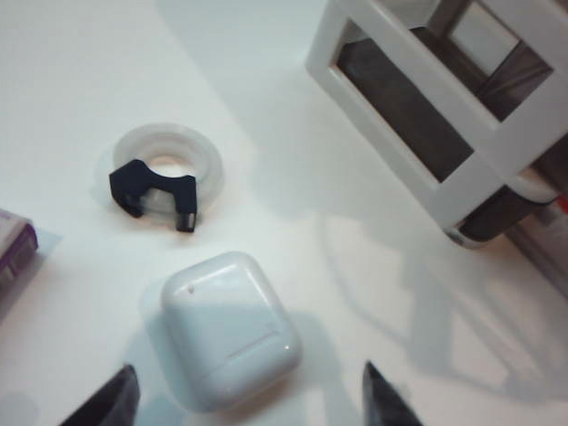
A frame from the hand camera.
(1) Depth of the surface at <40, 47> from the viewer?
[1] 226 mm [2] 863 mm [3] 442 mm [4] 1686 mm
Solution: [1]
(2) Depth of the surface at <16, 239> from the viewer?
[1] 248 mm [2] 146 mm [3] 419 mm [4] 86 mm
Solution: [2]
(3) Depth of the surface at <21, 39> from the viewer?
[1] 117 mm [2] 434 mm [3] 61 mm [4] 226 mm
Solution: [4]
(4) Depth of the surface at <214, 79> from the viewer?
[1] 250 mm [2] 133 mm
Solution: [1]
